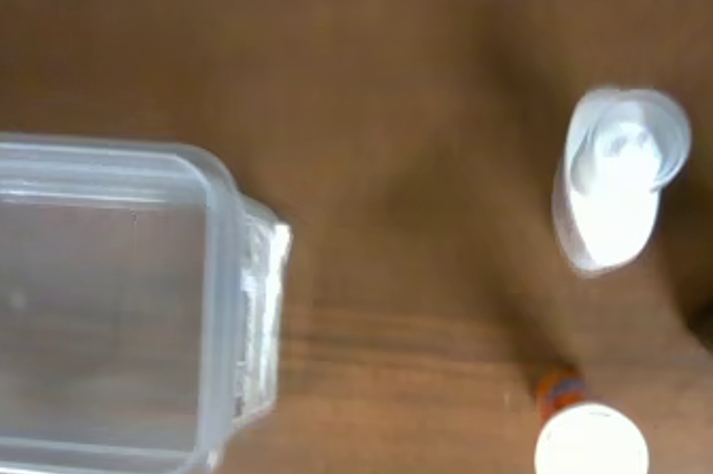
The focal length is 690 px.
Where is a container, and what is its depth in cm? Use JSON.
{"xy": [26, 281], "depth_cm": 37.5}
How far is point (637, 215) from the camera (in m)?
0.234
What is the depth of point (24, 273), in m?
0.375
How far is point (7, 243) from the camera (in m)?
0.376
